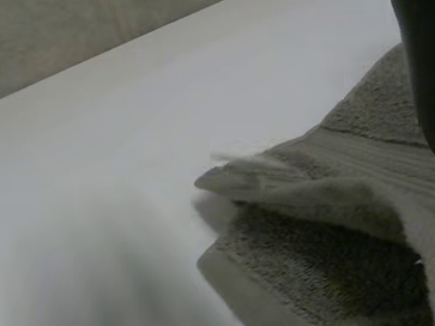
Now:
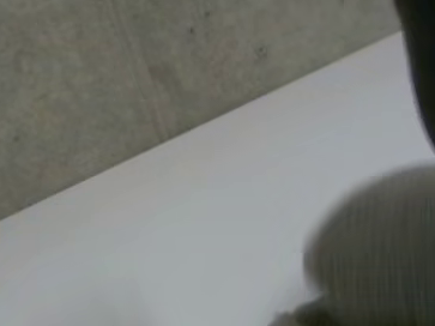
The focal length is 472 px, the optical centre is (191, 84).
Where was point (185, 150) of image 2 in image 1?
[146, 48]
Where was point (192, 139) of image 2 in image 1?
[154, 38]
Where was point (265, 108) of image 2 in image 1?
[228, 8]
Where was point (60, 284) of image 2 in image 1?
[16, 166]
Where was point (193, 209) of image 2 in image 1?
[151, 96]
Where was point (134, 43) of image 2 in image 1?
out of view
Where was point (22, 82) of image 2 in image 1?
out of view
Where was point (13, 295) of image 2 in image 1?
out of view
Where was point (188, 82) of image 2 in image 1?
out of view
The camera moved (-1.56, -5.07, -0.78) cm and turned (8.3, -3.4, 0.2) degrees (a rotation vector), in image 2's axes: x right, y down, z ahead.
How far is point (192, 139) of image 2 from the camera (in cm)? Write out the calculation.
Match in image 1: (154, 38)
Lens distortion: small
Without the rotation = (154, 38) rotated by (-8.3, 3.4, -0.2) degrees = (182, 107)
Disparity in y = 107 − 139 = -32 px
Pixels from centre = 107 − 84 = 23 px
Depth = (focal length × move down − pixels from centre × move ahead) ÷ disparity = (472 × (-5.07) − 23 × (-0.78)) ÷ (-32) = (-2393.04 − (-17.94)) ÷ (-32) = -2375.1 ÷ (-32) = 74.2 cm
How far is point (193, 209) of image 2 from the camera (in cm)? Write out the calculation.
Match in image 1: (151, 96)
Lens distortion: small
Without the rotation = (151, 96) rotated by (-8.3, 3.4, -0.2) degrees = (179, 165)
Disparity in y = 165 − 209 = -44 px
Pixels from centre = 165 − 84 = 81 px
Depth = (focal length × move down − pixels from centre × move ahead) ÷ disparity = (472 × (-5.07) − 81 × (-0.78)) ÷ (-44) = (-2393.04 − (-63.18)) ÷ (-44) = -2329.86 ÷ (-44) = 53.0 cm
